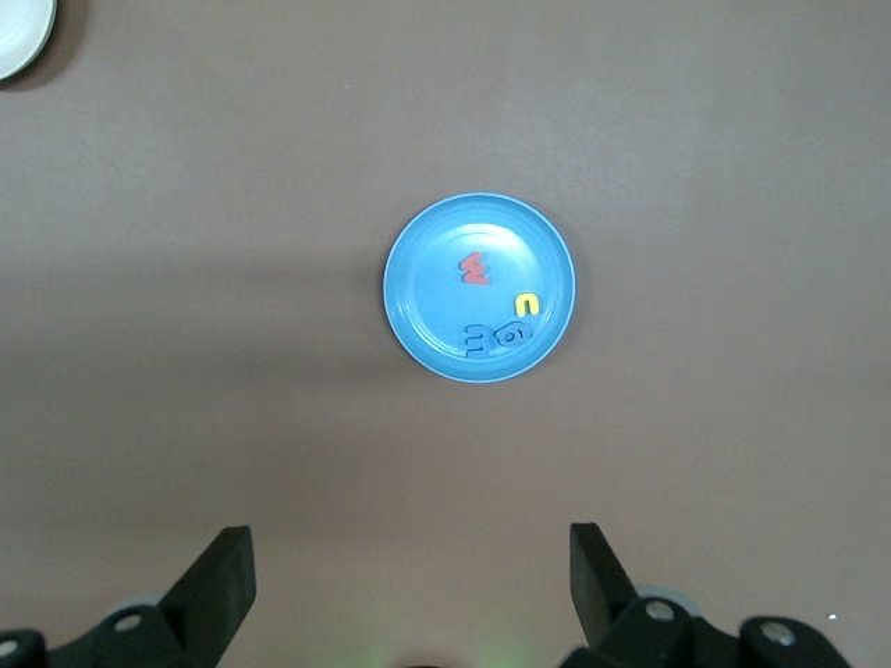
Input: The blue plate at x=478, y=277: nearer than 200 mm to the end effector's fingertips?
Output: No
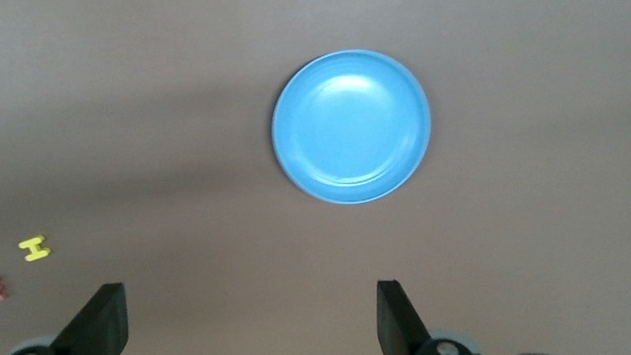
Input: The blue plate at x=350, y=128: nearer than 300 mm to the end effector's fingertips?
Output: No
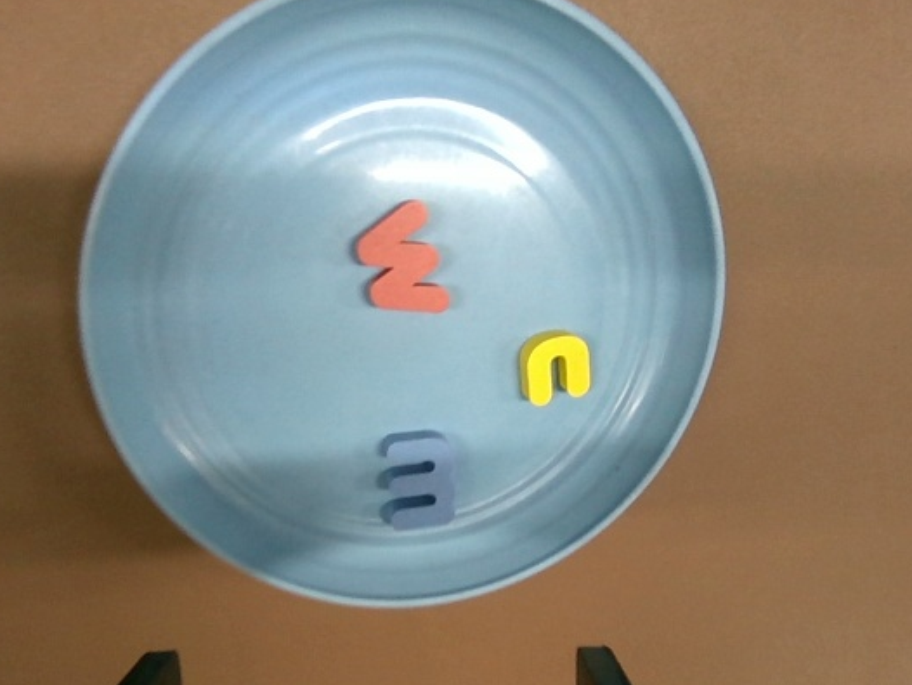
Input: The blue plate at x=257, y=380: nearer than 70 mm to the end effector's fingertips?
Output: No
